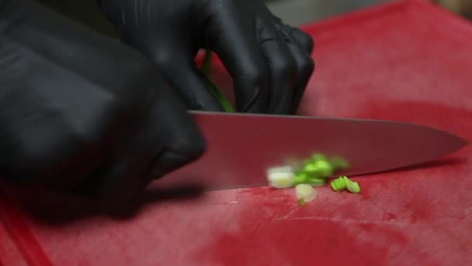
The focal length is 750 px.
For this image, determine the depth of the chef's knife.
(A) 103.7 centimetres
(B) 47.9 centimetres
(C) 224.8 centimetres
(B) 47.9 centimetres

